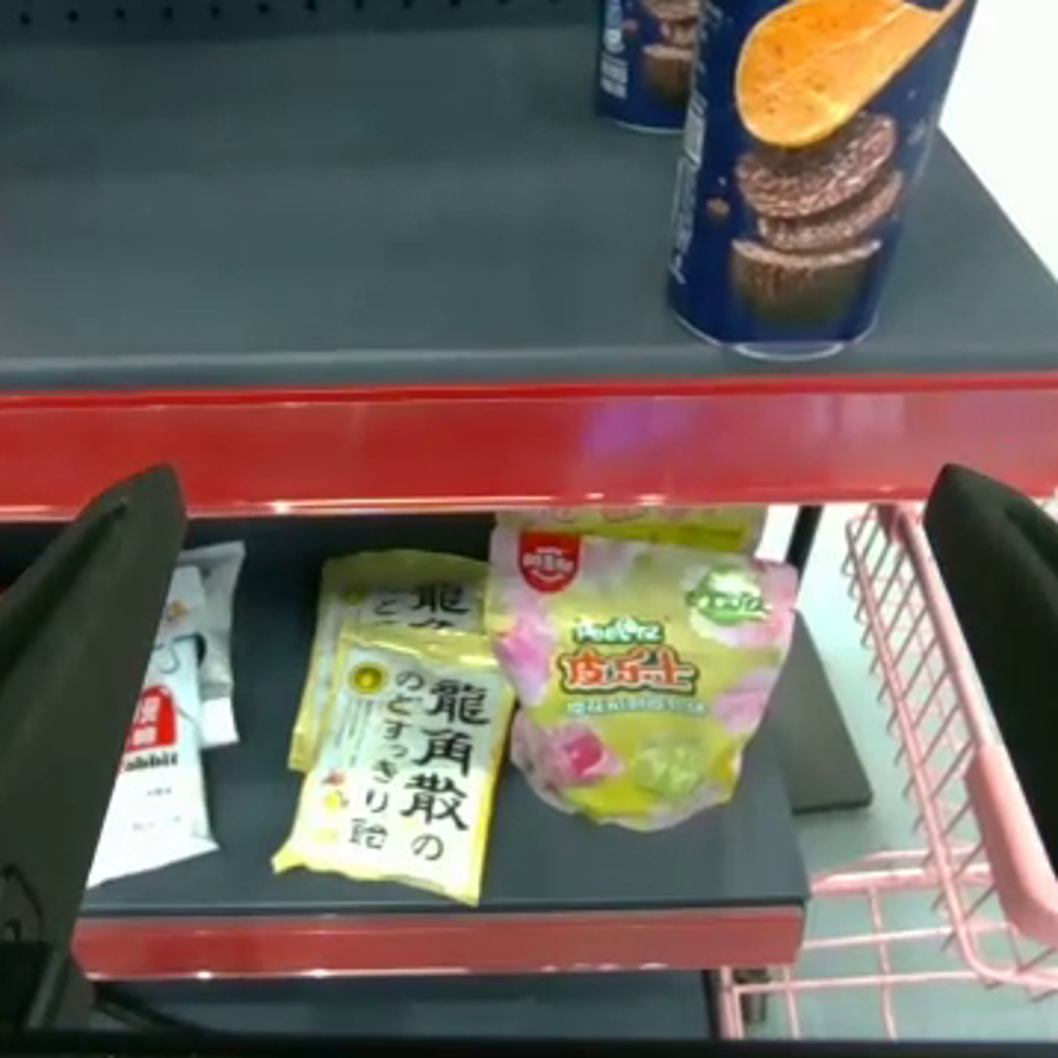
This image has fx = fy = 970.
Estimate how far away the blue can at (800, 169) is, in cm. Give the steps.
True size ≈ 6.0 cm
Endpoints: (683, 154), (911, 185)
Apparent size = √((911 - 683)² + (185 - 154)²) = 230 px
Distance = focal length · true size / apparent size = 970 · 6.0 / 230 = 25.3 cm
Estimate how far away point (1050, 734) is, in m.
0.10
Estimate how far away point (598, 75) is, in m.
0.41
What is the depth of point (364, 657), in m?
0.69
